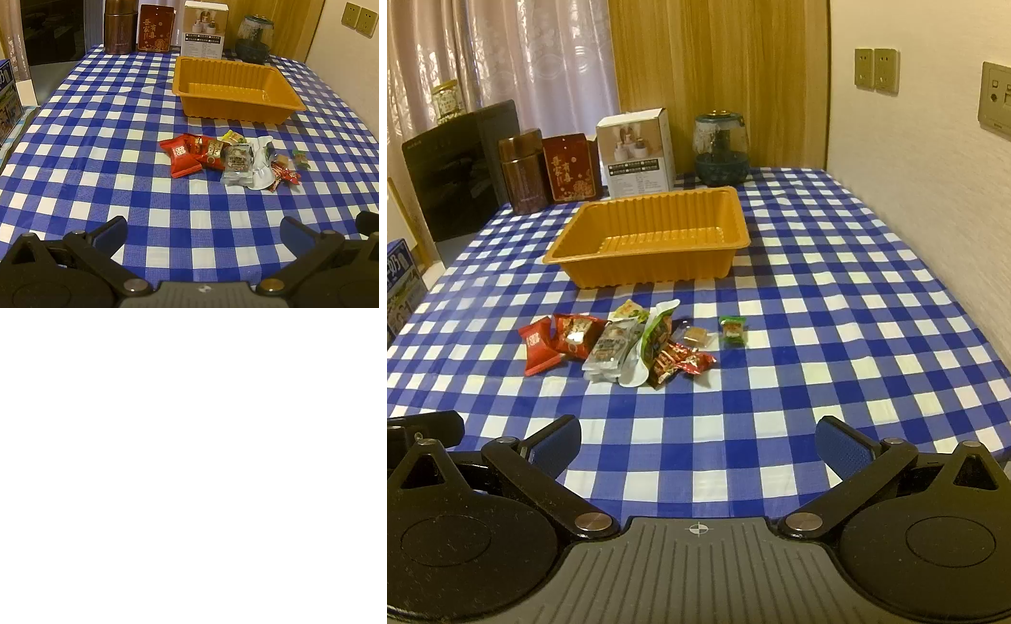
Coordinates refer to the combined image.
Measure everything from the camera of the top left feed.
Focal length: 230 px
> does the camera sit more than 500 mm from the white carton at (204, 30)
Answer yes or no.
Yes
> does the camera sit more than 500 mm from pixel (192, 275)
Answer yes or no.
No
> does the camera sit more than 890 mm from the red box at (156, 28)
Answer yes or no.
No
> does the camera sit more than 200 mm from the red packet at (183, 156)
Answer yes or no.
Yes
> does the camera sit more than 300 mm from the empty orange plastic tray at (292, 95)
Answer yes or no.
Yes
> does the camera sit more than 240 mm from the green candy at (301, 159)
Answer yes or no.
Yes
